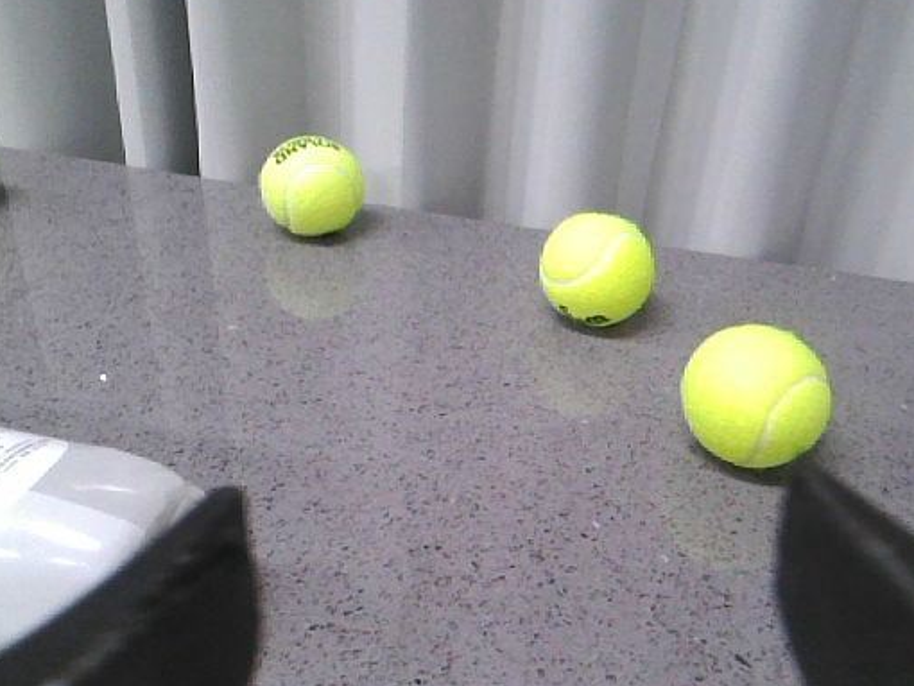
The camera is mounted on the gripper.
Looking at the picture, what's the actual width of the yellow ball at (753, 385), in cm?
6.4
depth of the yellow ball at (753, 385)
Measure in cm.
39.2
